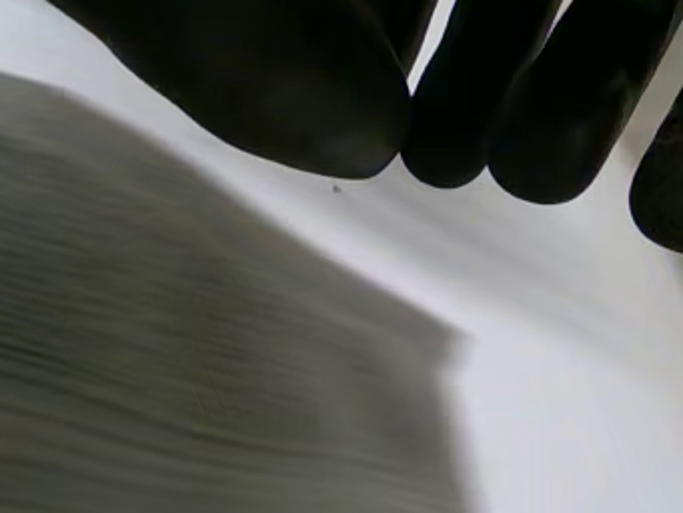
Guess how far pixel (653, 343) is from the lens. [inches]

About 20.8 in

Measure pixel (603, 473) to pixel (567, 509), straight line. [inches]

About 2.0 in

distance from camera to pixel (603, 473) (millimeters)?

About 365 mm

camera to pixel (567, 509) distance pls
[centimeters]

About 32.4 cm

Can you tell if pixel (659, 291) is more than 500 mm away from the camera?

Yes

